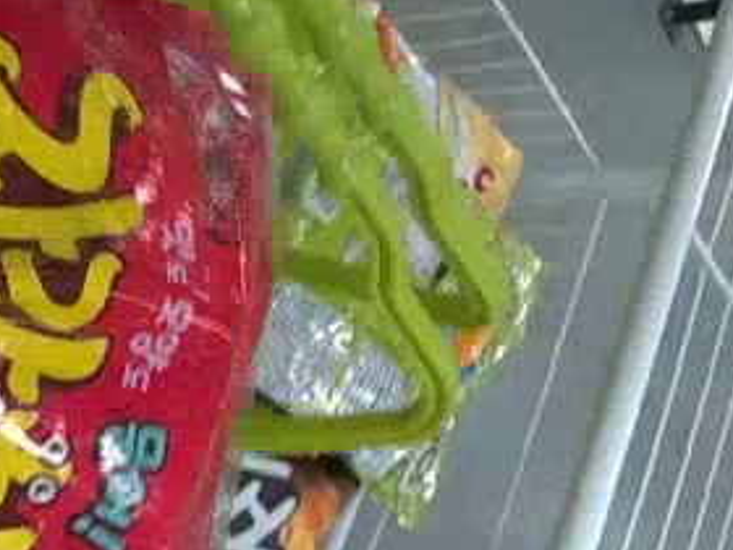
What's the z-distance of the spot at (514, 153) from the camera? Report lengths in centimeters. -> 65.6 centimeters
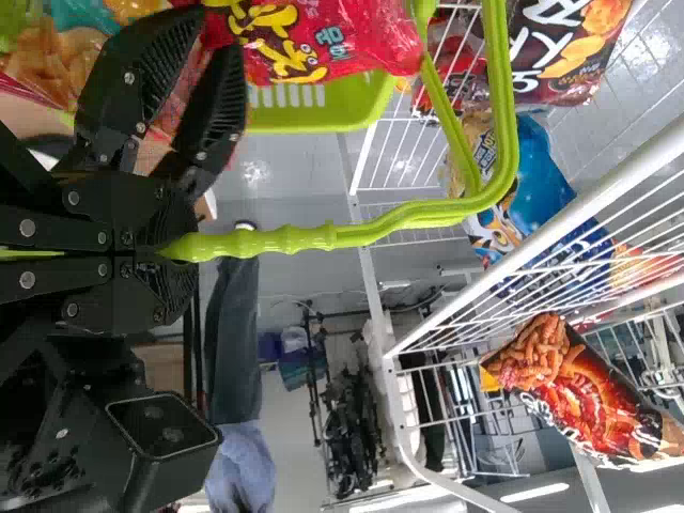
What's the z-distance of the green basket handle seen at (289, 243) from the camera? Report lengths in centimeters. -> 18.4 centimeters
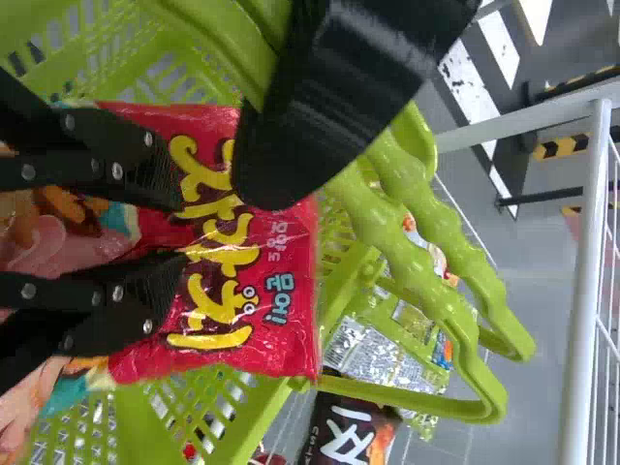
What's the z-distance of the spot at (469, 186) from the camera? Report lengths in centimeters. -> 219.3 centimeters
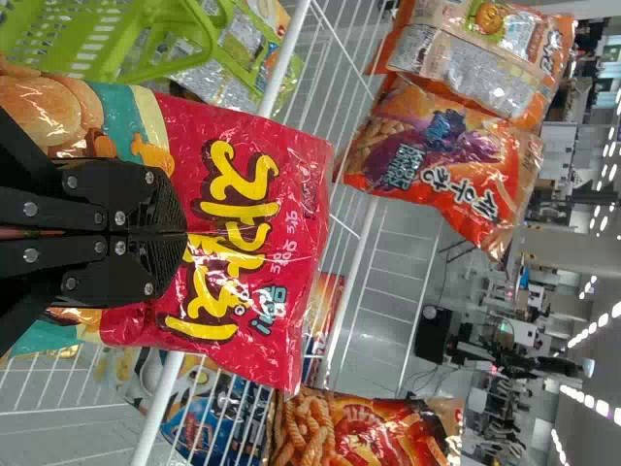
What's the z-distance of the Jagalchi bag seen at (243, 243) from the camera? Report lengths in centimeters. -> 18.4 centimeters
